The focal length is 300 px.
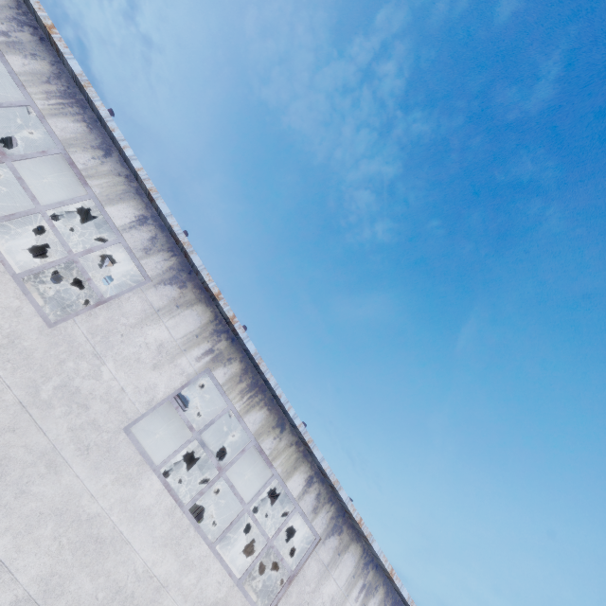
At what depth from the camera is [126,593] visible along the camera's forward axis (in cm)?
569

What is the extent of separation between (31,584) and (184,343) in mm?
4621

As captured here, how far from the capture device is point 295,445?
27.1 ft

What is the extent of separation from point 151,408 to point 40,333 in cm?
254

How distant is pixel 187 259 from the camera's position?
752cm

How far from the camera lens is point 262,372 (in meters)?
7.75

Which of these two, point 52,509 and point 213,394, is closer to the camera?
point 52,509

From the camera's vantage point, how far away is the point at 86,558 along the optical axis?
216 inches

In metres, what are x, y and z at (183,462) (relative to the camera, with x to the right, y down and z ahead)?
(-8.30, 11.06, 21.00)

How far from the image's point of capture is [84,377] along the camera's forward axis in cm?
598

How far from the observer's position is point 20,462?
525 cm

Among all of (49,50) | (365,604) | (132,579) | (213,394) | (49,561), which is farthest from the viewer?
(213,394)

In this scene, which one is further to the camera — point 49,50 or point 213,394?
point 213,394

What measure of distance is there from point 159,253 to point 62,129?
325cm

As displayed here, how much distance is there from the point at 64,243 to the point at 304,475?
798 centimetres

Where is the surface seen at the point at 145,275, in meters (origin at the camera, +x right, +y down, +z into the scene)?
(-3.66, -0.65, 7.04)

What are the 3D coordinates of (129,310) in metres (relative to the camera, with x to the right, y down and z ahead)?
(-3.82, 0.16, 6.66)

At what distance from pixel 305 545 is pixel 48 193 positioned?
82.1 ft

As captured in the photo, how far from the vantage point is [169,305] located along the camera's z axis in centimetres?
715

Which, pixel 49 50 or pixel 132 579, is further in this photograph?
pixel 49 50

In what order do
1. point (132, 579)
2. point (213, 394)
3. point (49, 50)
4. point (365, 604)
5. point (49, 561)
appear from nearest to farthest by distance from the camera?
1. point (49, 561)
2. point (132, 579)
3. point (49, 50)
4. point (365, 604)
5. point (213, 394)

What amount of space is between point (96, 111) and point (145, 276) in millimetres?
3898

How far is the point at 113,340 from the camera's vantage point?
638cm
